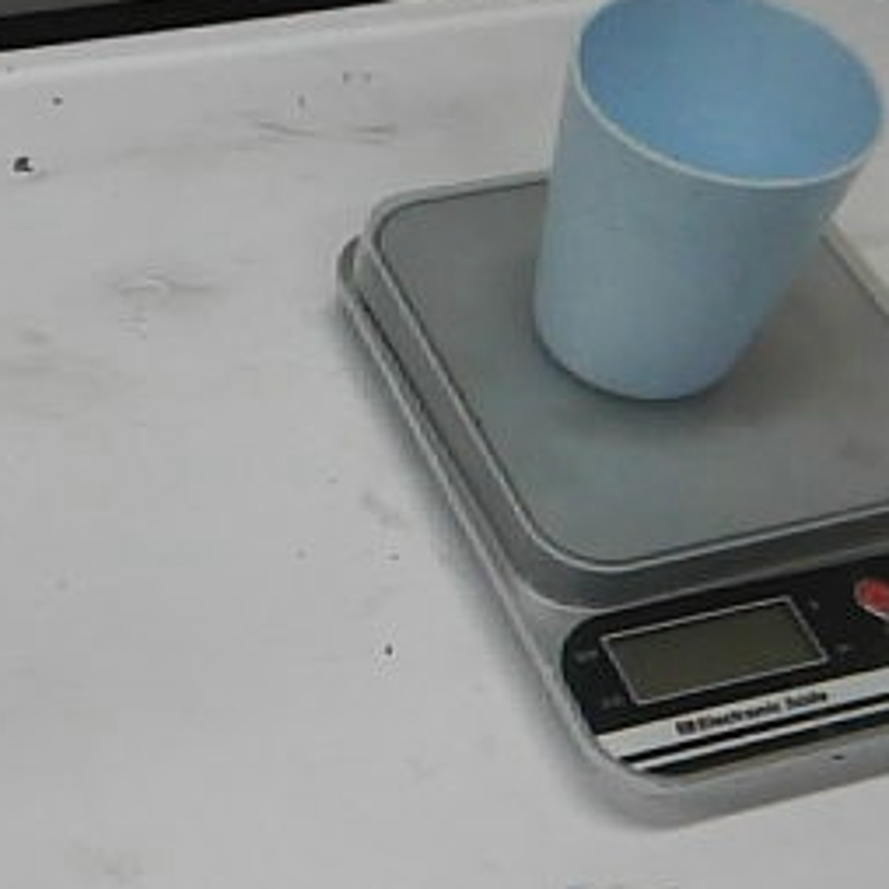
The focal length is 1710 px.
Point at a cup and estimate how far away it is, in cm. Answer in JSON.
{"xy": [715, 127], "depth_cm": 44.8}
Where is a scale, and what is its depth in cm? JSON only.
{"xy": [771, 589], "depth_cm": 44.3}
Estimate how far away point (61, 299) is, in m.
0.520
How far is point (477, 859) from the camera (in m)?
0.413
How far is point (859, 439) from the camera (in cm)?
46.0
